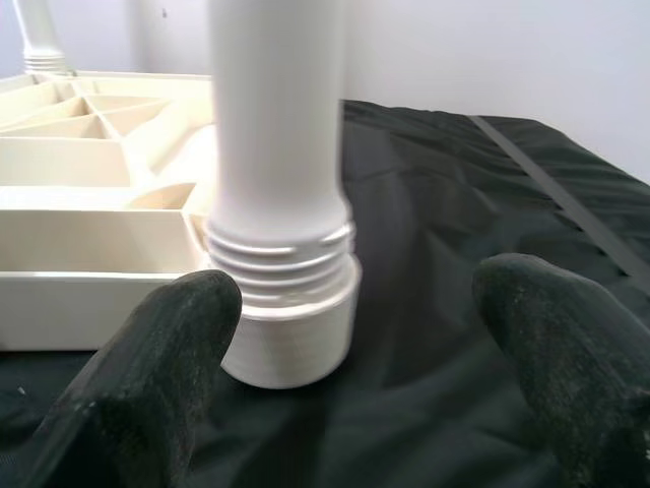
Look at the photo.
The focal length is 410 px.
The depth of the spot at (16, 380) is 14.9cm.
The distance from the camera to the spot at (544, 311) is 7.3cm.
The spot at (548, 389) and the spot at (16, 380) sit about 17.0cm from each other.
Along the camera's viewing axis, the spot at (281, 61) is 10.1cm out.
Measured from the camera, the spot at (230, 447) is 13.4cm away.
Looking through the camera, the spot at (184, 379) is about 6.9cm away.
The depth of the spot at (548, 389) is 7.1cm.
